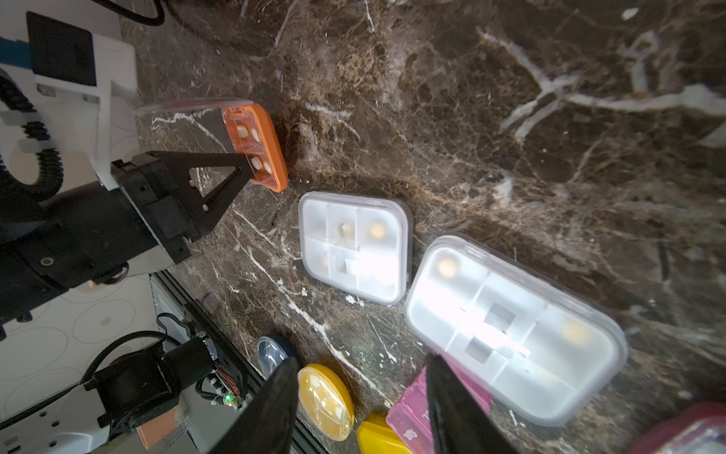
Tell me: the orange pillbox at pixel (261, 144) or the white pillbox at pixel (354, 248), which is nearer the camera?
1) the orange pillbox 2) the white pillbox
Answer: 2)
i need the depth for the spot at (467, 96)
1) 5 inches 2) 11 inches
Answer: 1)
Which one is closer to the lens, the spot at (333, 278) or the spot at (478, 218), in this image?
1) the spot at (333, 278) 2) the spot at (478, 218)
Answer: 2)
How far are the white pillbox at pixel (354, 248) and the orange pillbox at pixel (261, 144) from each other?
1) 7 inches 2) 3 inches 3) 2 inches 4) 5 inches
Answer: 4)
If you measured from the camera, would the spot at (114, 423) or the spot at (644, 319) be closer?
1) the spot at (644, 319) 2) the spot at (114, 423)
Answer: 1)
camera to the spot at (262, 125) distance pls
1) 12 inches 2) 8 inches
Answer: 2)
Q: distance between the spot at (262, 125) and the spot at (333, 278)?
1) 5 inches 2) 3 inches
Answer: 1)
